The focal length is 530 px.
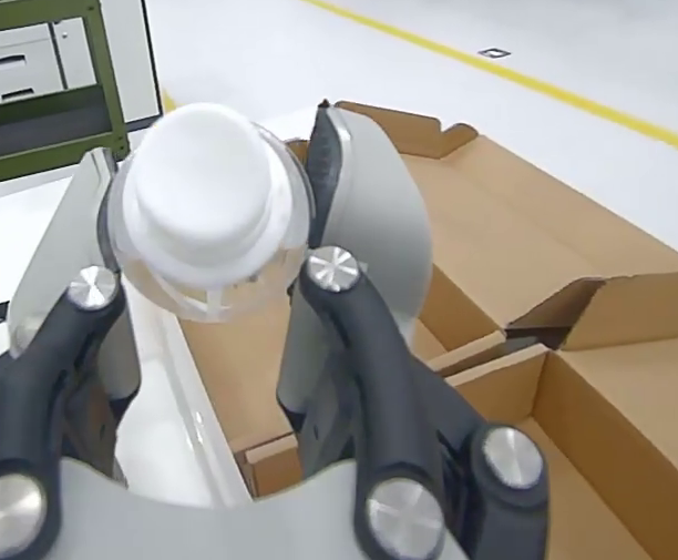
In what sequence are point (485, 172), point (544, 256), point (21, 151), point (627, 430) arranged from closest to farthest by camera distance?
1. point (627, 430)
2. point (544, 256)
3. point (485, 172)
4. point (21, 151)

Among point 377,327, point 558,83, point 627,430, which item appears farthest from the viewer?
point 558,83

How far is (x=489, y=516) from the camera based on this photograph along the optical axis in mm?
75

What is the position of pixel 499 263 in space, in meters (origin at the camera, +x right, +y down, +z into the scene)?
(0.130, -0.015, 0.482)

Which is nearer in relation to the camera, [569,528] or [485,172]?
[569,528]

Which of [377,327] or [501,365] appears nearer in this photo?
[377,327]

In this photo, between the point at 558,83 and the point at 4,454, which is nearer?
the point at 4,454

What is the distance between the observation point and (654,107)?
214.3cm

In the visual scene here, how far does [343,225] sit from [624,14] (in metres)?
3.727

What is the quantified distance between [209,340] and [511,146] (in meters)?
1.665

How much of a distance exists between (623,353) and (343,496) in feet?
1.277

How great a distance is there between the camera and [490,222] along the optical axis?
0.567m

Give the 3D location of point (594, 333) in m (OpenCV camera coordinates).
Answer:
(0.166, 0.033, 0.399)

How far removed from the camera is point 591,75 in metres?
2.380

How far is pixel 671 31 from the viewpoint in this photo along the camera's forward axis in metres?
2.856

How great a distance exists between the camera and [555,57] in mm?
2572

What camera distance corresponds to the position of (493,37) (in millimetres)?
2787

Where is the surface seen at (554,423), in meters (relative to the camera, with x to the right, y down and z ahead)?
(0.140, 0.093, 0.412)

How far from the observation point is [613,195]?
5.489 ft

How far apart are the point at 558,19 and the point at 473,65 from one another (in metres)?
0.966

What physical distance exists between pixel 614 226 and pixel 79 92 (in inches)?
49.08

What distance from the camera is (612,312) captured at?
397 millimetres

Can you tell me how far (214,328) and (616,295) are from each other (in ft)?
1.020
